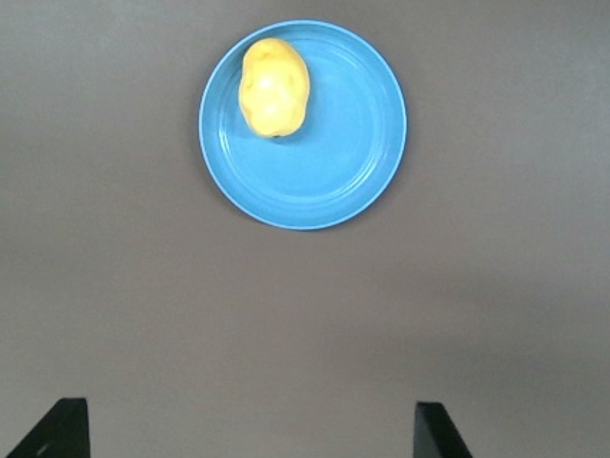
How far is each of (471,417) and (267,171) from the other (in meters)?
0.346

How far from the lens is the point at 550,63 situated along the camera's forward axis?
0.539 metres

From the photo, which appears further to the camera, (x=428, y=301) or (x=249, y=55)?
(x=428, y=301)

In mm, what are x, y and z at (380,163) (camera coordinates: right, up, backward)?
(73, 64, -544)

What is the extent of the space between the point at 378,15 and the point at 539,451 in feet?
1.625

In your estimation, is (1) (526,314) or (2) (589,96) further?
(1) (526,314)

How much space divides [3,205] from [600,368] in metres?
0.654

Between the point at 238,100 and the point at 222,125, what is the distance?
2.8cm

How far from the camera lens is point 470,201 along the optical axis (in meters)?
0.565

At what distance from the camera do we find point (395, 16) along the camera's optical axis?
0.532m

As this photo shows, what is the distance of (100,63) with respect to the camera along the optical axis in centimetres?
54.2

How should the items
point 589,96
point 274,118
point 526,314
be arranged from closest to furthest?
point 274,118, point 589,96, point 526,314

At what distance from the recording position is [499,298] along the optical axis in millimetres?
583

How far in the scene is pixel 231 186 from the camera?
21.64 inches

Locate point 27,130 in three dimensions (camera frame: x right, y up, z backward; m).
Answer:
(-0.283, 0.100, -0.555)

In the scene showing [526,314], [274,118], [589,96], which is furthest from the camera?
[526,314]

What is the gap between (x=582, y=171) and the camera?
21.98 inches

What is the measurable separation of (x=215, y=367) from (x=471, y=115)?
0.374m

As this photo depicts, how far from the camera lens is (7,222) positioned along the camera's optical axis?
573mm

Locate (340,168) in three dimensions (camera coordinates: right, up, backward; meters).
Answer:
(0.035, 0.061, -0.553)

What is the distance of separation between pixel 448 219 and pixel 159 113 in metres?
0.312

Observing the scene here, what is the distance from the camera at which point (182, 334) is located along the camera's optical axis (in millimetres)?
594
